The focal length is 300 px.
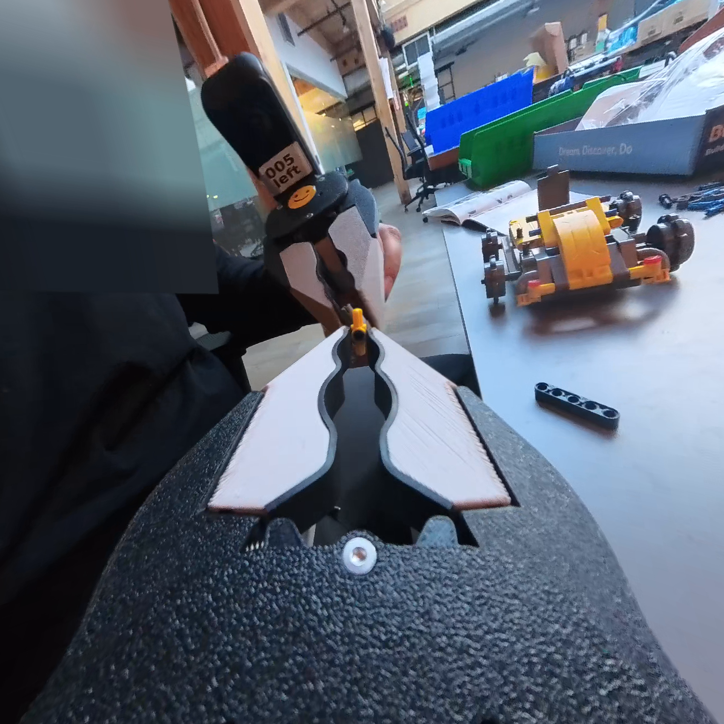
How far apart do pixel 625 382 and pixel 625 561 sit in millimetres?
95

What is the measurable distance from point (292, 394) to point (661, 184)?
1.638 ft

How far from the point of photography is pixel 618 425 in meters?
0.144

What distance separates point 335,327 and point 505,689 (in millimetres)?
160

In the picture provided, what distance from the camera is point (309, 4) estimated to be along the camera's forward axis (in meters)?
4.731

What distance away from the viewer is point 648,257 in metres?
0.192

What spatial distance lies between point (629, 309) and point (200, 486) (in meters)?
0.265

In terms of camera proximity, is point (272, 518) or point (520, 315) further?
point (520, 315)

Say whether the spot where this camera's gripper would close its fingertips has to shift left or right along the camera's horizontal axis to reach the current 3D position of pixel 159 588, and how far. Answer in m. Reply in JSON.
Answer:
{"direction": "left", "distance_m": 0.033}

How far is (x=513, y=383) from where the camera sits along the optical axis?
18.8 cm

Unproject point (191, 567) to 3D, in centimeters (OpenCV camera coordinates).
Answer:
(-3.0, 3.6, 5.3)

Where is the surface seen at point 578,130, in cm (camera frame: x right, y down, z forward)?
(32.1, -34.3, 45.1)

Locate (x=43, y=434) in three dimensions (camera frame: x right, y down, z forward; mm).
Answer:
(-188, 43, 179)

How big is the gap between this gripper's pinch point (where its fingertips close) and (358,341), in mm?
11

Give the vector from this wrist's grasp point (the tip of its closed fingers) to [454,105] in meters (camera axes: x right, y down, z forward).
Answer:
(0.259, -0.702, 0.695)

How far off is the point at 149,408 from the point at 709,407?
340 millimetres

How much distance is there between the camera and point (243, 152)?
20.8 cm

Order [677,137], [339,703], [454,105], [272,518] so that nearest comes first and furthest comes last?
[339,703], [272,518], [677,137], [454,105]

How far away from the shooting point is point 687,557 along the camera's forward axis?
0.101 metres

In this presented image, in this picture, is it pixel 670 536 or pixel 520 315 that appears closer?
pixel 670 536

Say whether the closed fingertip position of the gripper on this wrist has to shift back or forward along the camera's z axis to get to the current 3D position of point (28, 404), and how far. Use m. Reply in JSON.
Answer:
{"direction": "forward", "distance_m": 0.024}

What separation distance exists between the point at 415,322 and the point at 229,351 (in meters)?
1.407

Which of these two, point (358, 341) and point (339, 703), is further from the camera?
point (358, 341)

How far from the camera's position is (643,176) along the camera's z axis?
39.1 cm

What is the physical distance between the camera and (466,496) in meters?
0.066

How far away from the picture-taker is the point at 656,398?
0.149m

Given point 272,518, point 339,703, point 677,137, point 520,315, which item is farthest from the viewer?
point 677,137
